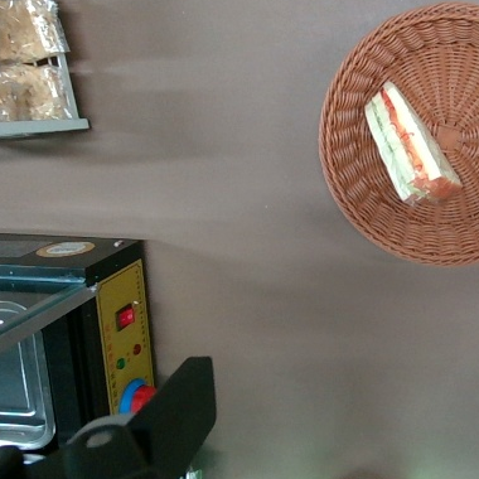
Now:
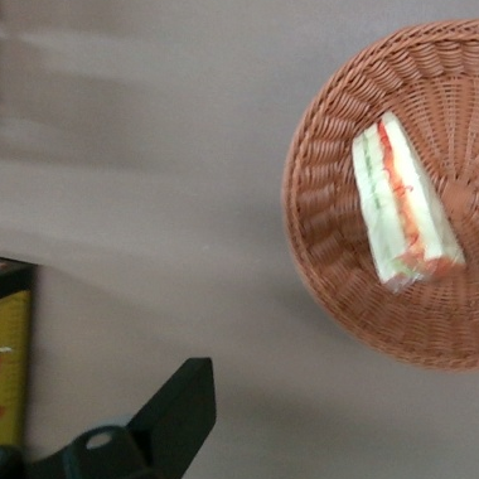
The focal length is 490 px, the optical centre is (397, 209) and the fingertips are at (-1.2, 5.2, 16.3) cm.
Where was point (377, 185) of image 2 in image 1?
[388, 136]
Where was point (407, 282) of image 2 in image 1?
[420, 200]
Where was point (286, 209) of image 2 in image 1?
[325, 165]
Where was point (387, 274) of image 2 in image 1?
[405, 194]
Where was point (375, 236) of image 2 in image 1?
[392, 170]
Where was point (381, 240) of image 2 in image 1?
[397, 172]
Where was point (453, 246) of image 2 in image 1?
[449, 172]
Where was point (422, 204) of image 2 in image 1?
[423, 144]
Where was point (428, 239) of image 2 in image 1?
[430, 166]
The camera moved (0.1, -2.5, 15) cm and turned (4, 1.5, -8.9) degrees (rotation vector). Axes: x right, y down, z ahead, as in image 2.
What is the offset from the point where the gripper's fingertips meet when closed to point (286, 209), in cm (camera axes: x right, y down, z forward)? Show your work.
Match in image 1: (325, 165)
Lens distortion: small
Without the rotation = (325, 165) rotated by (-4, -1.5, 8.9) degrees = (317, 188)
Parallax in x = 317 - 286 = 31 px
Pixels from centre = 317 - 397 = -80 px
Depth = (focal length · move right - pixels from centre · move ahead) / parallax = (490 · 0.1 - (-80) · 15) / 31 = (49 - (-1200)) / 31 = 1249 / 31 = 40.3 cm
Right of the camera = (x - centre x) · depth / focal length = (286 - 397) · 40.3 / 490 = -9.1 cm
Down from the camera = (y - centre y) · depth / focal length = (209 - 209) · 40.3 / 490 = 0.0 cm
Offset = (right, down, depth) - fingertips = (-9.1, 0.0, 40.3) - (-1.2, 5.2, 16.3) = (-7.9, -5.2, 24.0) cm
If I closed now, would that point be between the fingertips? no
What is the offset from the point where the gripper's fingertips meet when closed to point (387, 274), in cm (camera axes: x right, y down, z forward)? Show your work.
Match in image 1: (405, 194)
Lens distortion: small
Without the rotation = (405, 194) rotated by (-4, -1.5, 8.9) degrees = (392, 229)
Parallax in y = 229 - 274 = -45 px
Pixels from centre = 229 - 209 = 20 px
Depth = (focal length · move down - pixels from centre · move ahead) / parallax = (490 · (-2.5) - 20 · 15) / (-45) = (-1225 - 300) / (-45) = -1525 / (-45) = 33.9 cm
Right of the camera = (x - centre x) · depth / focal length = (387 - 397) · 33.9 / 490 = -0.7 cm
Down from the camera = (y - centre y) · depth / focal length = (274 - 209) · 33.9 / 490 = 4.5 cm
Offset = (right, down, depth) - fingertips = (-0.7, 4.5, 33.9) - (-1.2, 5.2, 16.3) = (0.5, -0.7, 17.6) cm
If I closed now, would that point be between the fingertips? no
